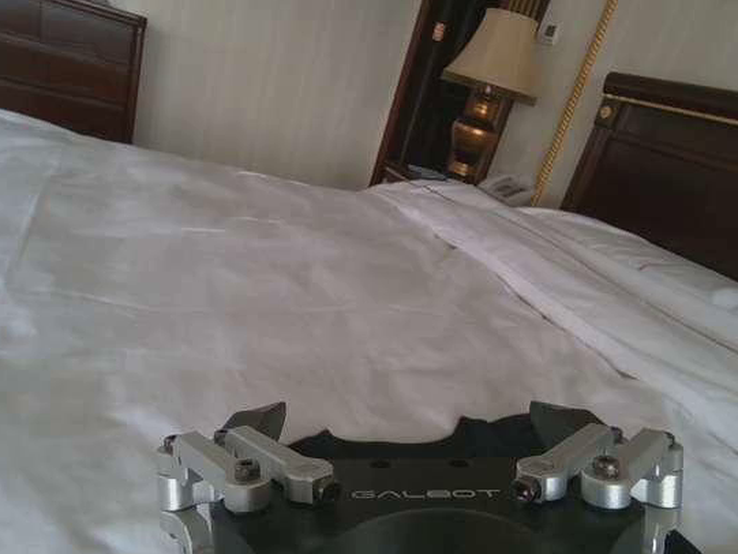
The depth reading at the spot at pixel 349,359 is 0.63 m.
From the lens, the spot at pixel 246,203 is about 1.10 m away.
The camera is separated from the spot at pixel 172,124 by 3.11 m.
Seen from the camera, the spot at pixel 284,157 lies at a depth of 3.46 m.
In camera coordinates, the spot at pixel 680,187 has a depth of 1.77 m.
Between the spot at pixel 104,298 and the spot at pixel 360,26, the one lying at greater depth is the spot at pixel 360,26.
